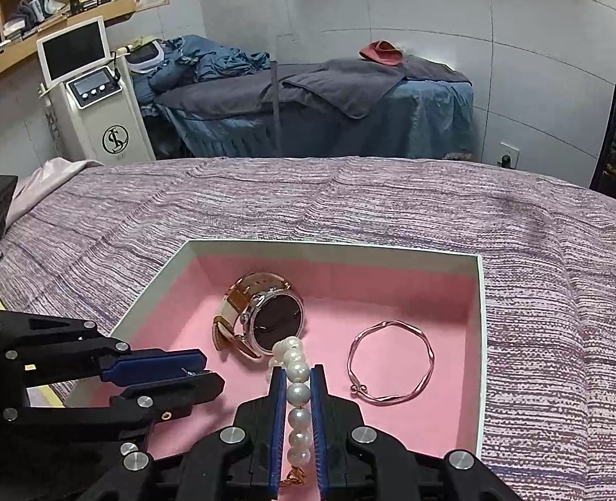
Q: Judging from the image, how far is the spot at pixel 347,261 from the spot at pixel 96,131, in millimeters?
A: Approximately 1442 millimeters
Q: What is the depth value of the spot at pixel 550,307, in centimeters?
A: Approximately 16 centimeters
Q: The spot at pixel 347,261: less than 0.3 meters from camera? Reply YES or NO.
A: YES
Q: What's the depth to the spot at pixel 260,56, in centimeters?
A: Approximately 154 centimeters
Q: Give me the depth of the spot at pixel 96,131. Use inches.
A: Approximately 44 inches
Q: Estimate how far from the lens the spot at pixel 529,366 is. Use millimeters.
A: Approximately 137 millimeters
